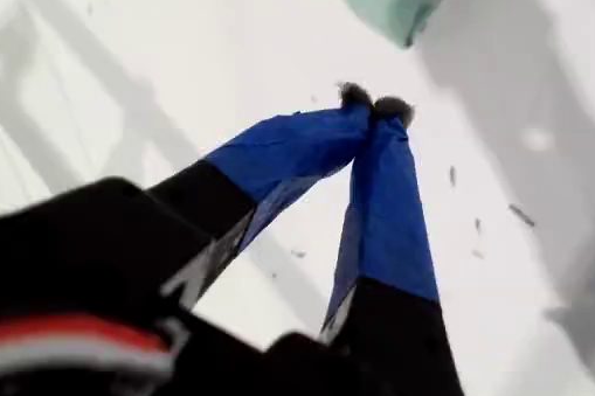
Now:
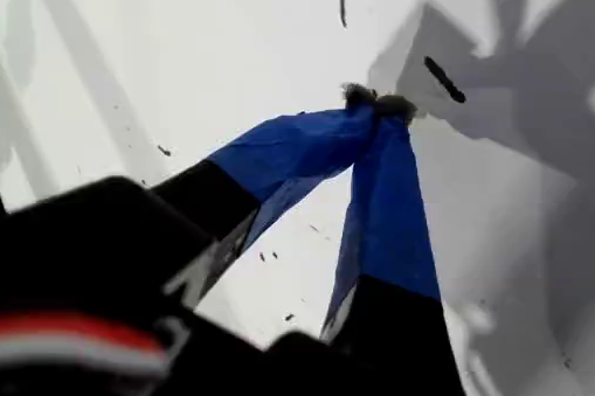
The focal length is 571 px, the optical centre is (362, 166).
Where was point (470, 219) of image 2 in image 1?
[574, 263]
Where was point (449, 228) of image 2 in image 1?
[560, 270]
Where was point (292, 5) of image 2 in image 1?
[445, 144]
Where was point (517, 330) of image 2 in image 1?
out of view
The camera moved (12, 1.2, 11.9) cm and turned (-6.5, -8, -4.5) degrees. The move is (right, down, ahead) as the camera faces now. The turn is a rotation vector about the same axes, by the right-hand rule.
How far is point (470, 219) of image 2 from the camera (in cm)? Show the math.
Same point in image 1: (574, 263)
Lens distortion: small
Without the rotation = (574, 263) rotated by (6.5, 8, 4.5) degrees = (660, 222)
Shift in x = 660 − 470 = 190 px
Pixels from centre = 660 − 362 = 298 px
Depth = (focal length × move right − pixels from centre × move ahead) / shift = (571 × 12 − 298 × 11.9) / 190 = (6852 − 3546.2) / 190 = 3305.8 / 190 = 17.4 cm
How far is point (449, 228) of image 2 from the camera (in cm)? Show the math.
Same point in image 1: (560, 270)
Lens distortion: small
Without the rotation = (560, 270) rotated by (6.5, 8, 4.5) degrees = (644, 227)
Shift in x = 644 − 449 = 195 px
Pixels from centre = 644 − 362 = 282 px
Depth = (focal length × move right − pixels from centre × move ahead) / shift = (571 × 12 − 282 × 11.9) / 195 = (6852 − 3355.8) / 195 = 3496.2 / 195 = 17.9 cm
